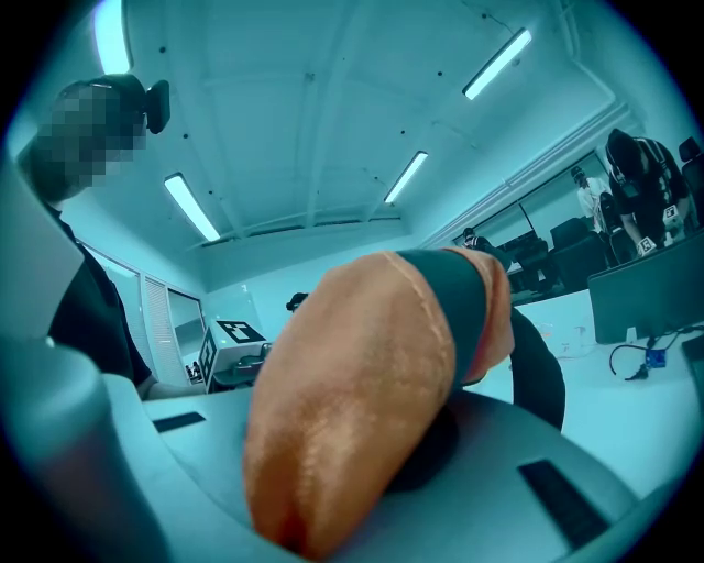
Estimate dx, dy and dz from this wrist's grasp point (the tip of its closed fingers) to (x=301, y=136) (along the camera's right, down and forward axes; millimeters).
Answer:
(-660, -1906, 1515)

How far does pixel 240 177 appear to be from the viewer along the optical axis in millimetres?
1803

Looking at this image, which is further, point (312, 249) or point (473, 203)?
point (312, 249)

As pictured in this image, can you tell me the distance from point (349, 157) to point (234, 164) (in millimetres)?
1622

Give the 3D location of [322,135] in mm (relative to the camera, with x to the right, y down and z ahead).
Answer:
(-396, -1820, 1608)

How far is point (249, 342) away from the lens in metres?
0.17

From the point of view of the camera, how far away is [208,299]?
93.63 inches

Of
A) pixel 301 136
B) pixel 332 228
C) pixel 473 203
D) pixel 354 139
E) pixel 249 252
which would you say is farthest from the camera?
pixel 332 228

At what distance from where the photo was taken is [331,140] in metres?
1.81

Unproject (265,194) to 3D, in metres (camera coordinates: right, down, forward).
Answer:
(-1.421, -1.447, 2.263)

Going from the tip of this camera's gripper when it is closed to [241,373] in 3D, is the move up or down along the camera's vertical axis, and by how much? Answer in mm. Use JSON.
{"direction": "down", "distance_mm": 38}

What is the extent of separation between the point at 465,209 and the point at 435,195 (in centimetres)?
94.6

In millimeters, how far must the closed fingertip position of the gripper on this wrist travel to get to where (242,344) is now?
131

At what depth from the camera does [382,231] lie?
3.73 metres

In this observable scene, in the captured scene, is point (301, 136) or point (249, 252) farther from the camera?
point (249, 252)

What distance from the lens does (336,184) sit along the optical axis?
8.581 ft

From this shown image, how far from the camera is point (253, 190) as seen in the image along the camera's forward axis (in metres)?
2.11

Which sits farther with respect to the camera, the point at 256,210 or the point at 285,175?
the point at 256,210

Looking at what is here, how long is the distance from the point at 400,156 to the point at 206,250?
4.00 metres

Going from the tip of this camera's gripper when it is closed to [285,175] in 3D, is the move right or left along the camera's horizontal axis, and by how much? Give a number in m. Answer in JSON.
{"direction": "left", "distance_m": 1.026}

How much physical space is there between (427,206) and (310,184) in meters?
2.50

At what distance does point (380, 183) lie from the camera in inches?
113.88

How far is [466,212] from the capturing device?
2.44 meters

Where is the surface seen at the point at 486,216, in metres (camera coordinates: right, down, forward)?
(2.461, -1.300, 2.520)

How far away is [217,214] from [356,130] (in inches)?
98.62

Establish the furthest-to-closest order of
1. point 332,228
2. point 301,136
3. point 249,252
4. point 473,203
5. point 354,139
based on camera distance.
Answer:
point 332,228
point 249,252
point 473,203
point 354,139
point 301,136

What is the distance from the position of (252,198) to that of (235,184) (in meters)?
0.38
